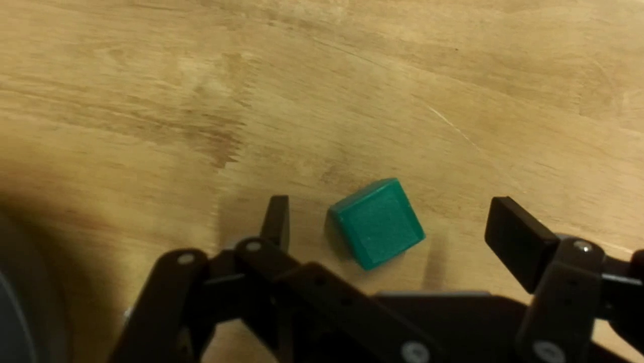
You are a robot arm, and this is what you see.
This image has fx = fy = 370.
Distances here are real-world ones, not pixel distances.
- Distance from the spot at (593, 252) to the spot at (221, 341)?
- 16.9 centimeters
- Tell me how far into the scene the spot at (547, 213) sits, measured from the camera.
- 21.9 centimeters
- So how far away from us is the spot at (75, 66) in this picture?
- 18.7 centimeters
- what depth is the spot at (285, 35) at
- 20.2 centimeters
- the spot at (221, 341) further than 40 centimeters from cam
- No
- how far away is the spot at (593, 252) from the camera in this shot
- 11.2 centimeters
